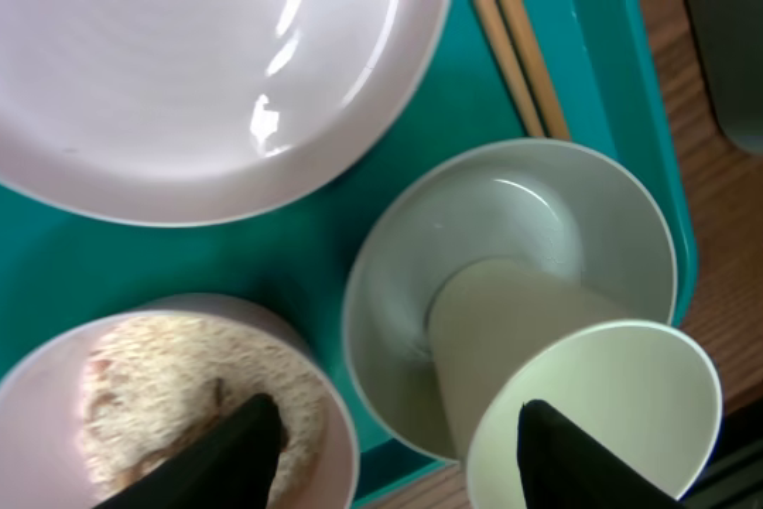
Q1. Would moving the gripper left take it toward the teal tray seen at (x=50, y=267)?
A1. Yes

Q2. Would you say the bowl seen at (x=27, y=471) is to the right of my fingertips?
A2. No

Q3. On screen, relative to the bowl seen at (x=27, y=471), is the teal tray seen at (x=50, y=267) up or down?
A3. Up

